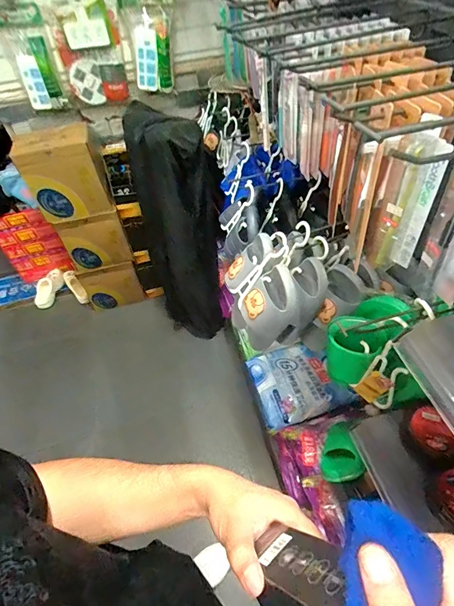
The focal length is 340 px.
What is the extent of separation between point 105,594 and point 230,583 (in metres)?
1.081

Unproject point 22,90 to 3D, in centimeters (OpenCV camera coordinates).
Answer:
(-74.1, -76.9, 124.4)

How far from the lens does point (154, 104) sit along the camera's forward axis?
1353 mm

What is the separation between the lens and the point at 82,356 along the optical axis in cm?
203.4

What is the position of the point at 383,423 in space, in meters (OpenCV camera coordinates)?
(0.272, 0.209, 0.599)

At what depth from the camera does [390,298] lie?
638 millimetres

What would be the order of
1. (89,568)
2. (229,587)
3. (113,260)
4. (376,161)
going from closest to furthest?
1. (89,568)
2. (376,161)
3. (229,587)
4. (113,260)

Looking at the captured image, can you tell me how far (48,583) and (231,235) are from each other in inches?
34.91

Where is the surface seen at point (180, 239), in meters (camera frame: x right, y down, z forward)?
(-0.214, -0.296, 1.596)

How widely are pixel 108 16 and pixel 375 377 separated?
1.508 meters

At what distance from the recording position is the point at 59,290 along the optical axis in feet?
6.509

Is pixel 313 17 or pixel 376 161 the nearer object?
pixel 376 161

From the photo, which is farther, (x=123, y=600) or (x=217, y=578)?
(x=217, y=578)

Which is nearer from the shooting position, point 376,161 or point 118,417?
point 376,161

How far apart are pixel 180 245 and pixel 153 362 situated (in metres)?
0.778

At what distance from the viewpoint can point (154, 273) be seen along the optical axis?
1.814 m

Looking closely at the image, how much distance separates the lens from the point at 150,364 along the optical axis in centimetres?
203.9

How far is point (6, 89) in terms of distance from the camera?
129.1 cm

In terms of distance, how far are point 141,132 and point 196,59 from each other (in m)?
0.498

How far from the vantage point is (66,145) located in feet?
4.161

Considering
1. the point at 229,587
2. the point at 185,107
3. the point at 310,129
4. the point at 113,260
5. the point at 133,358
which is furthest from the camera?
the point at 133,358

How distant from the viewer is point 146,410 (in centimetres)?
206.9

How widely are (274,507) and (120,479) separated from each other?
163 millimetres
